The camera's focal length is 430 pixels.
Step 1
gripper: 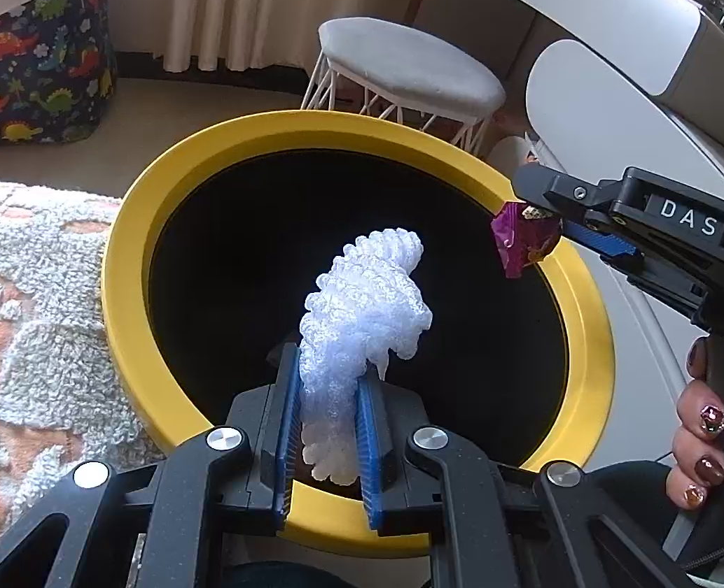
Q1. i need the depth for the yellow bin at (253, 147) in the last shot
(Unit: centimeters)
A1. 24.7 cm.

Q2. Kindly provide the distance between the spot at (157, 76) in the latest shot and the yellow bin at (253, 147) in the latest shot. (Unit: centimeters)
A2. 116.4 cm.

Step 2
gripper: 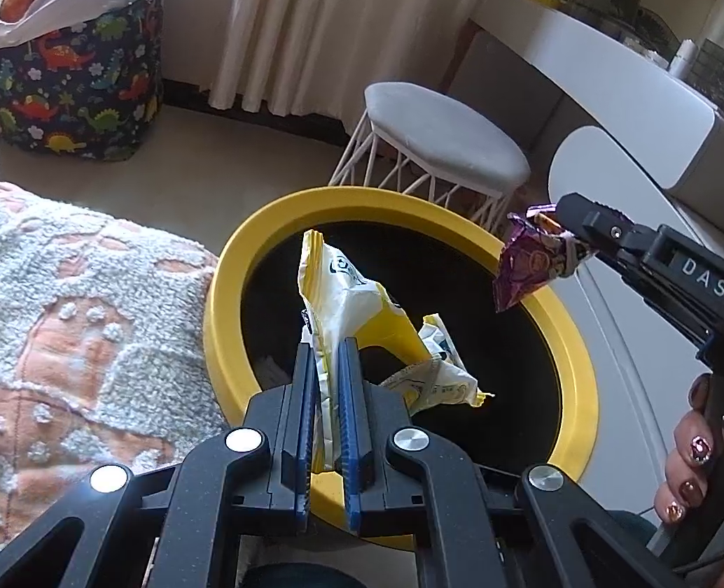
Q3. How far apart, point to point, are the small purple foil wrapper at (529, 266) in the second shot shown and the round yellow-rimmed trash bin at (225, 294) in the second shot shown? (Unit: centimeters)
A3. 15.8 cm.

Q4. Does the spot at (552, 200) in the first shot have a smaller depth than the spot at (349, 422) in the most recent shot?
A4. No.

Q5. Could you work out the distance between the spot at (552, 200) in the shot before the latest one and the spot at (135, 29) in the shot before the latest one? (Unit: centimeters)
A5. 128.6 cm.

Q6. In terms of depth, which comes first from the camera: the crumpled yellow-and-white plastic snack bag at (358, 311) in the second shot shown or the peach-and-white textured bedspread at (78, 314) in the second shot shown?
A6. The crumpled yellow-and-white plastic snack bag.

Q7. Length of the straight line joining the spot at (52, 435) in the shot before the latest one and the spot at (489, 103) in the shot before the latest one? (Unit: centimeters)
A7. 70.2 cm.

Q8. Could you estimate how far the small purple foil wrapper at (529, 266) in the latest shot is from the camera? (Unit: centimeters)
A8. 20.5 cm.

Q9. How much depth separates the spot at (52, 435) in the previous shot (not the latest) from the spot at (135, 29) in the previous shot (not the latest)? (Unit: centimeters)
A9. 81.0 cm.

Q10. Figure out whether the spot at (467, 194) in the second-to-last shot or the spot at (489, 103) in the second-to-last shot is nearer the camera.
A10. The spot at (467, 194) in the second-to-last shot.

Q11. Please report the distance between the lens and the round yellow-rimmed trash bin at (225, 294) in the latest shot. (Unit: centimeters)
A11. 22.0 cm.

